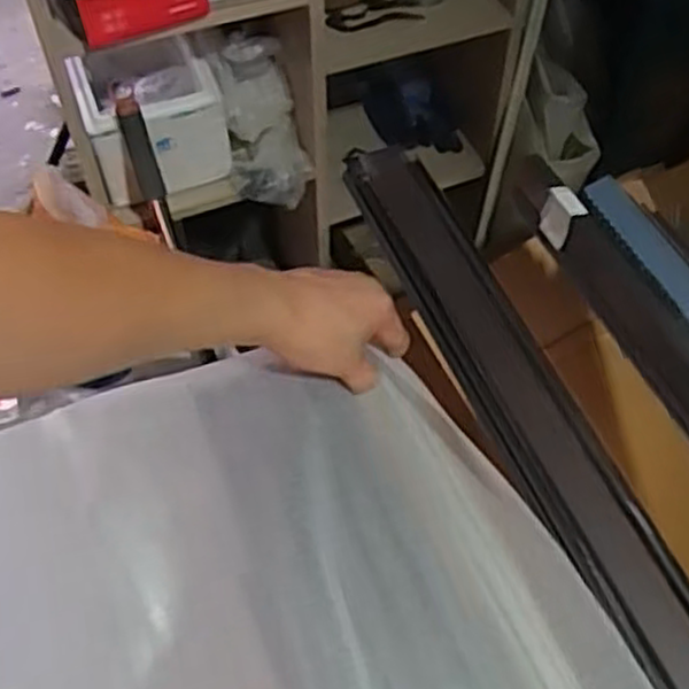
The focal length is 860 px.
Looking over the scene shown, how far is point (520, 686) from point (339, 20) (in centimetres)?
87.6

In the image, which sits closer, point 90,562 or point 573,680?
point 573,680

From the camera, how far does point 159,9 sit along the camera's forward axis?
2.985 feet

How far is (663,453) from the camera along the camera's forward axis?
1.173m

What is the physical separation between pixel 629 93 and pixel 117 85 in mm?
772

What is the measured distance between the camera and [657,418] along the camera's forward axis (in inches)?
45.58

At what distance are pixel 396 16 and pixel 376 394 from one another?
2.243 ft

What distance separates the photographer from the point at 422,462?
636 millimetres

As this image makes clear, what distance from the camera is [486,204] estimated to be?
139.0 centimetres

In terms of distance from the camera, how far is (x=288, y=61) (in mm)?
1175

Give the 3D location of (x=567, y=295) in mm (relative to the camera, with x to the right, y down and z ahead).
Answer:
(270, -59, 1015)

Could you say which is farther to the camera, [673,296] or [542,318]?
[542,318]

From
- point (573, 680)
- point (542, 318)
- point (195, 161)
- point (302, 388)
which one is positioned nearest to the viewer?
point (573, 680)

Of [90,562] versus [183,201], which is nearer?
[90,562]

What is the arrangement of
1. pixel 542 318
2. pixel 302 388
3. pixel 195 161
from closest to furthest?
pixel 302 388
pixel 542 318
pixel 195 161

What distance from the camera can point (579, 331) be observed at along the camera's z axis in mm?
1035

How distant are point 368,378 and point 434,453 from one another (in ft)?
0.241

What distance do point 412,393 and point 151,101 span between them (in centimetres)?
62.8

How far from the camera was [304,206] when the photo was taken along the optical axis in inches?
51.76

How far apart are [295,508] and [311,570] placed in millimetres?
41

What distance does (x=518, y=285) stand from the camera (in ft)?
3.431

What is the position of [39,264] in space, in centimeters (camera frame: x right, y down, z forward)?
(-14.1, -4.0, 41.9)

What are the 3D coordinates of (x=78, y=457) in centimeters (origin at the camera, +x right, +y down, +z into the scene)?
(-19.9, 8.1, 70.0)
